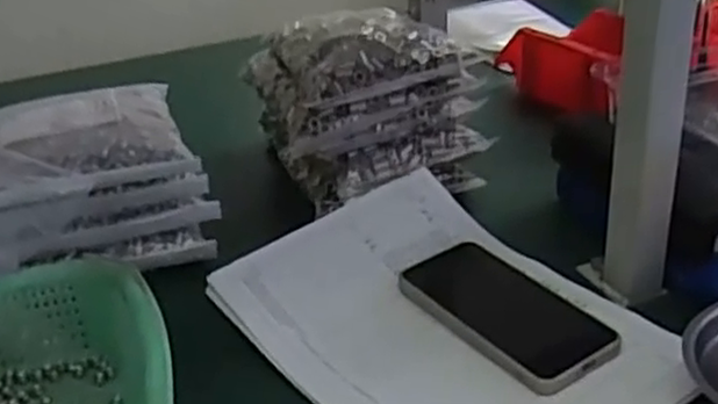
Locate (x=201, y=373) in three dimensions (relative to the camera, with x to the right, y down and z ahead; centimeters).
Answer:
(-11.0, 12.0, 58.4)

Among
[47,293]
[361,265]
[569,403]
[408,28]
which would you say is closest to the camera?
[569,403]

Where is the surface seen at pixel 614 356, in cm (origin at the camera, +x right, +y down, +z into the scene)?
(16.0, 9.7, 52.1)

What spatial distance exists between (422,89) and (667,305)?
9.95 inches

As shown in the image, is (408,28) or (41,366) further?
(408,28)

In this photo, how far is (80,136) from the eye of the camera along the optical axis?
0.646 m

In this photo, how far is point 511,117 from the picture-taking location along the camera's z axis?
0.918 metres

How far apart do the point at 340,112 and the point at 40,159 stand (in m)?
0.233

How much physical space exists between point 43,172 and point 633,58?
0.409m

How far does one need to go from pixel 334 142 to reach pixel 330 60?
0.066 meters

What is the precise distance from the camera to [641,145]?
1.720 ft

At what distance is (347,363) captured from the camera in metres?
0.546

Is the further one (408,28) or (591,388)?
(408,28)

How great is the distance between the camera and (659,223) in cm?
56.1

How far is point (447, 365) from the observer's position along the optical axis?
0.536m

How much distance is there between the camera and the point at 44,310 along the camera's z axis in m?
0.566

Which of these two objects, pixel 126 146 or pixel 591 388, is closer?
pixel 591 388

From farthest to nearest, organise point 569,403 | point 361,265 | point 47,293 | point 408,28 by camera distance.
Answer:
point 408,28 > point 361,265 > point 47,293 > point 569,403

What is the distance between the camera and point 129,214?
0.652 meters

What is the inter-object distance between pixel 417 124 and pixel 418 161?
32mm

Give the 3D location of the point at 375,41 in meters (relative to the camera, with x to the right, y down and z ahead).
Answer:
(0.014, -0.132, 0.684)

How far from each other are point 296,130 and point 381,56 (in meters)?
0.092

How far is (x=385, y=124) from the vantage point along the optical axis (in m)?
0.686
